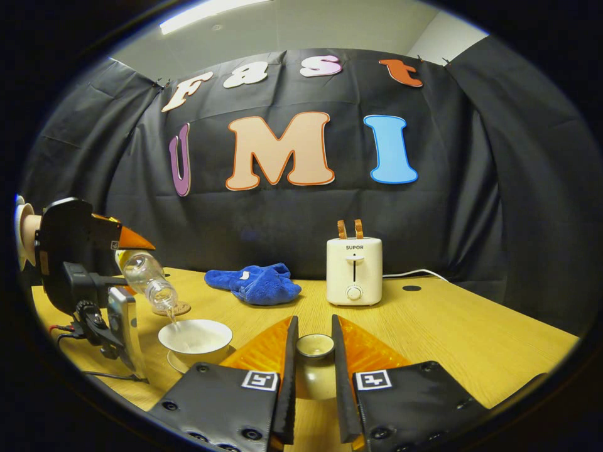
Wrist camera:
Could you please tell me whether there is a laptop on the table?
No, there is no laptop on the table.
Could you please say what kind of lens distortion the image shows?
The image has a strong fisheye look, with curved lines and dark rounded corners.
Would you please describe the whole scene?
A wooden table stands in front of a dark fabric backdrop decorated with large colourful letters. On the table are a toaster, a bundled blue cloth, a bowl and a small cup-like container between the fingers of the nearer gripper. On the left, a second gripper holds a clear bottle tilted over the bowl.
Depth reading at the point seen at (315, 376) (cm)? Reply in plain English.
That's 8.1 cm.
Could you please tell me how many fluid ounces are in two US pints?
32 US fluid ounces
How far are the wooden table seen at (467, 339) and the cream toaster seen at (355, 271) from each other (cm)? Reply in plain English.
Just about 28.4 cm.
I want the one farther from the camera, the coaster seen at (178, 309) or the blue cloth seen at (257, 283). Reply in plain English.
The blue cloth is the farther one.
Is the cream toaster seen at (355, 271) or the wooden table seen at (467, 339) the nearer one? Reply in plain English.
The wooden table.
